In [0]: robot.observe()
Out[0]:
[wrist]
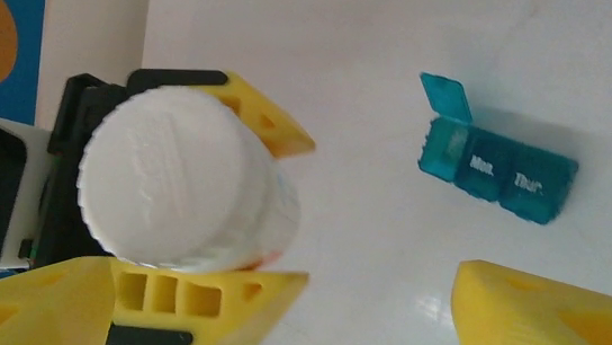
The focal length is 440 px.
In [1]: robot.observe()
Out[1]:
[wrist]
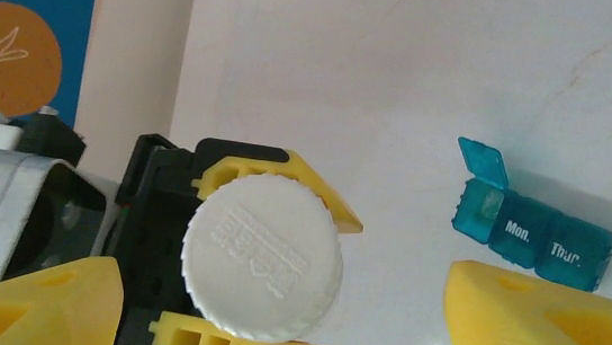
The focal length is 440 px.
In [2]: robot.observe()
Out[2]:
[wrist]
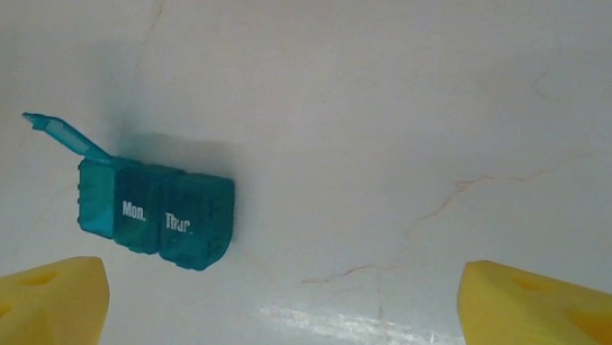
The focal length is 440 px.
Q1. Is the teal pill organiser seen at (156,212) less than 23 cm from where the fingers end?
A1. yes

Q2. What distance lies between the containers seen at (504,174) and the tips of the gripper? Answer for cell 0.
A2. 20.9 cm

